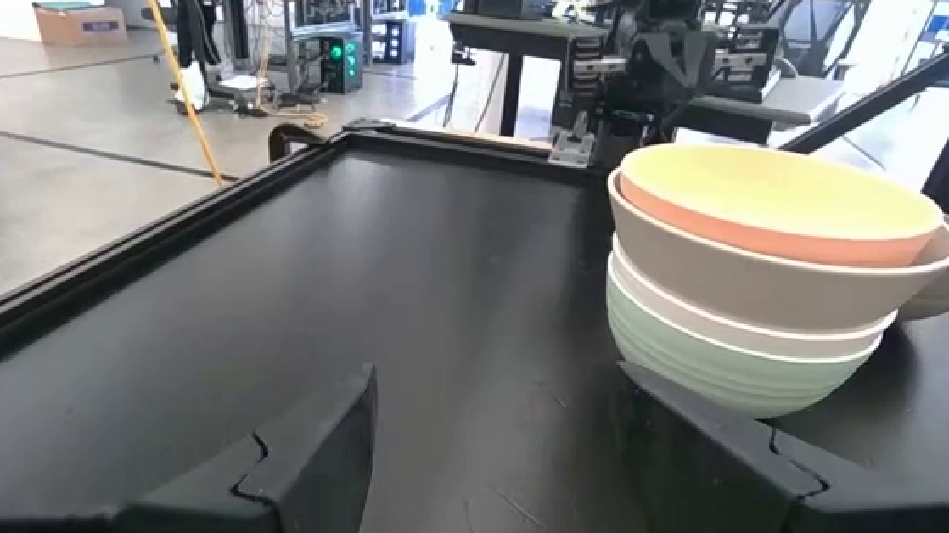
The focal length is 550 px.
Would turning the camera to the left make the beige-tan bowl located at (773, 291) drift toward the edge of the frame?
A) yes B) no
A)
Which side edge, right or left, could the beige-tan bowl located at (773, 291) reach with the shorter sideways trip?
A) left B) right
B)
